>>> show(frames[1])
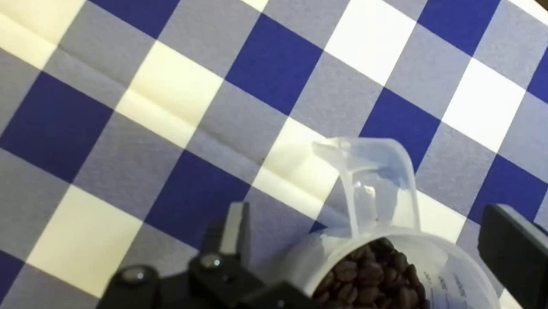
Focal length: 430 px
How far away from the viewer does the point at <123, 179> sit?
22.1 cm.
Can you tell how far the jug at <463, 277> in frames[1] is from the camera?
17.6 cm.
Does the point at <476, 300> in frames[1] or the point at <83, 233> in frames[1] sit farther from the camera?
The point at <83, 233> in frames[1].
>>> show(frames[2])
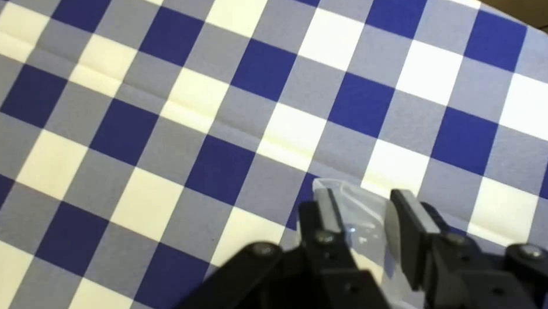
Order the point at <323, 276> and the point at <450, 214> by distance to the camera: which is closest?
The point at <323, 276>.
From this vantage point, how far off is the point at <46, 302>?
30.2 cm.
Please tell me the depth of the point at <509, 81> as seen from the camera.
32.9 cm.
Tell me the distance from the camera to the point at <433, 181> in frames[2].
31.2 cm.
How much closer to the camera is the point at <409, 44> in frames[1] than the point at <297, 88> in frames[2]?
8.4 cm.
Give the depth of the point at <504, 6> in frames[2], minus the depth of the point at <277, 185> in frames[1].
95.3 cm.
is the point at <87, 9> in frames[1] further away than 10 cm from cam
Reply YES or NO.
YES.
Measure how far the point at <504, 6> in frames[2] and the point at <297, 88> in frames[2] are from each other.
110.8 cm.
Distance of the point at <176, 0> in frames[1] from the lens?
23.3 cm.
